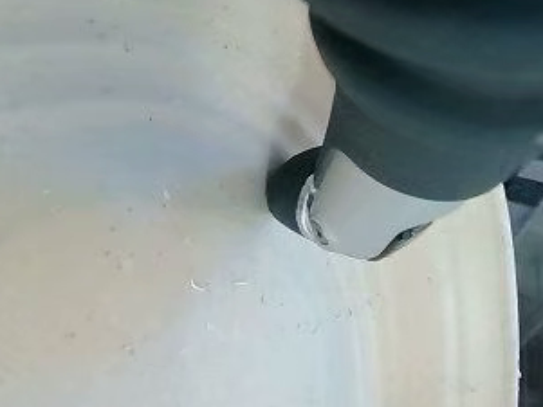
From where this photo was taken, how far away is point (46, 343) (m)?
0.113m.

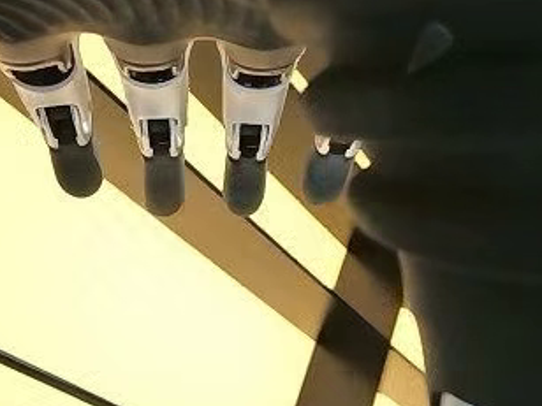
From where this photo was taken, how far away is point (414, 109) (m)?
0.066m.

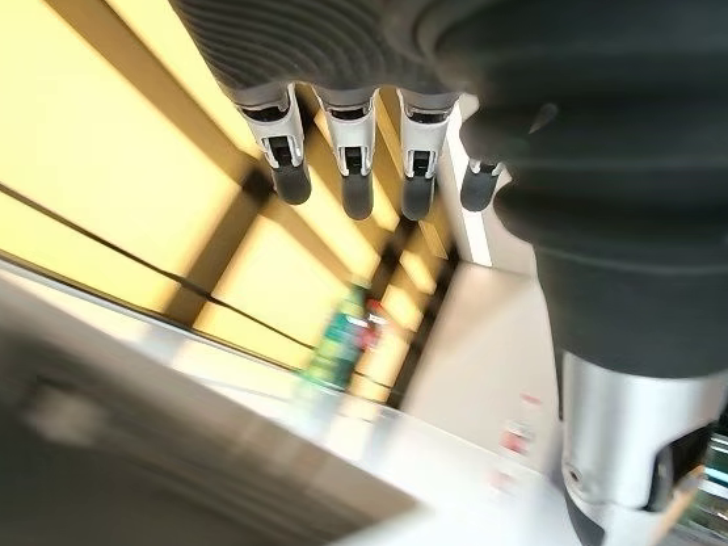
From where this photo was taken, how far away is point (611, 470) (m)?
0.094m.

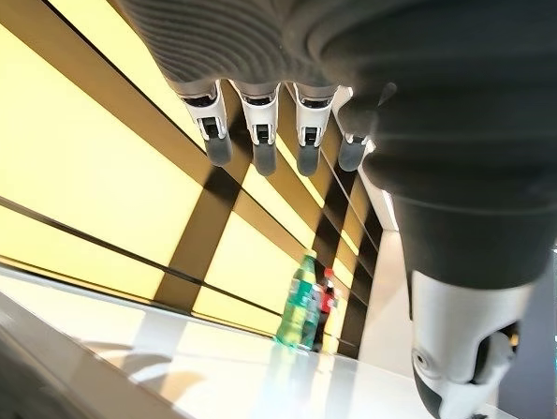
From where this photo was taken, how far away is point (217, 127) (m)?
0.160m.

